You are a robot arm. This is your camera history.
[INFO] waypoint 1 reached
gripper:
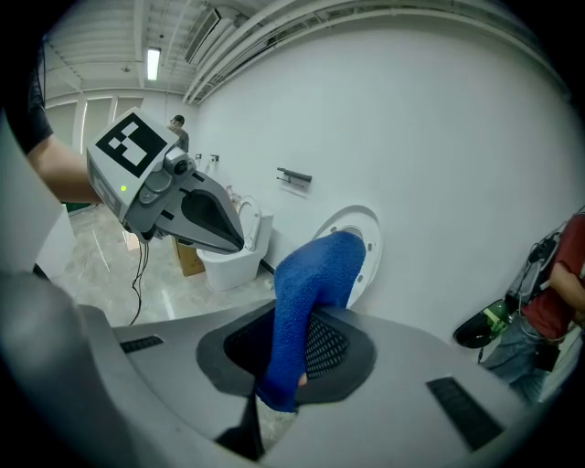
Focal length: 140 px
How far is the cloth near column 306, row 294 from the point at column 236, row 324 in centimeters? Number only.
4.3
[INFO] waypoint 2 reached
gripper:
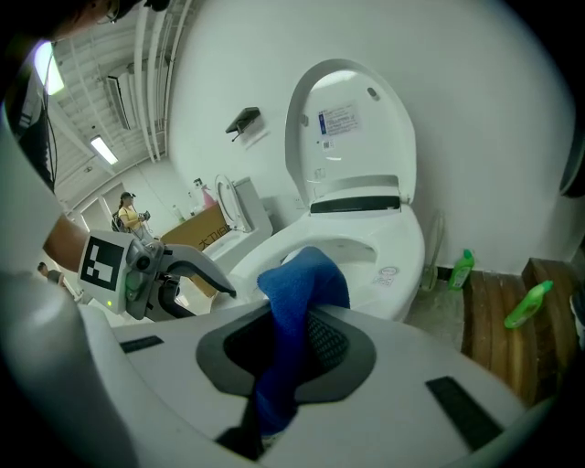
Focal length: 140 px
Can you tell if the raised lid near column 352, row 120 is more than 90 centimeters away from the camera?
No
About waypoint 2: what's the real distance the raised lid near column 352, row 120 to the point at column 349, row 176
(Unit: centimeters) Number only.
19.5
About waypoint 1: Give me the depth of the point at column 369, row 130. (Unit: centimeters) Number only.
68.4
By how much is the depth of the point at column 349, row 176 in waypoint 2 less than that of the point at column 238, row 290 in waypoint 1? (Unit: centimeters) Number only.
76.3
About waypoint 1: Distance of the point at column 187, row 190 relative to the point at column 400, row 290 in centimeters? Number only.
109.5
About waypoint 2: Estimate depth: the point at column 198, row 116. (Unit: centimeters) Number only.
107.0
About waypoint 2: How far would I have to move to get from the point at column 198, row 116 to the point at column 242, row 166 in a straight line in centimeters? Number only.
92.3
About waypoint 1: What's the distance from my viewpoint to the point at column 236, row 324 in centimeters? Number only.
6.4
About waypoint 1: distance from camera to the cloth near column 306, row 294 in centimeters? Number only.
7.8
